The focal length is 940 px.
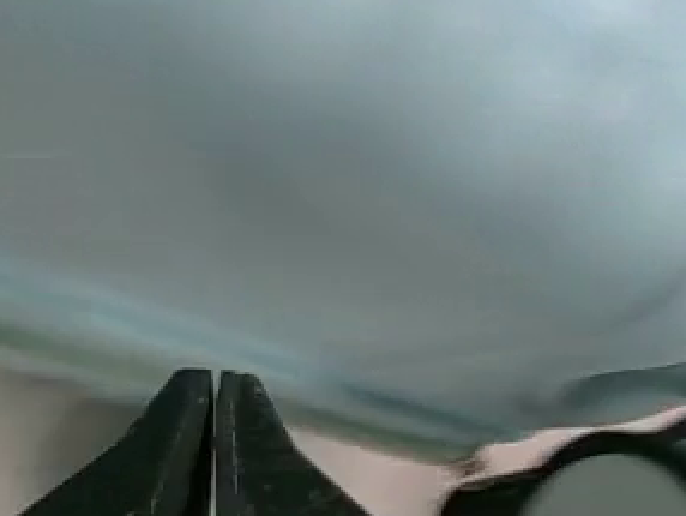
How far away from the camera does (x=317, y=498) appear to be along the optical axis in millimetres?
91

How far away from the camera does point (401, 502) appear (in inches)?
15.91

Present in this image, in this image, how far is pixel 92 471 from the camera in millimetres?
97

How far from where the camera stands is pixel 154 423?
0.377 ft
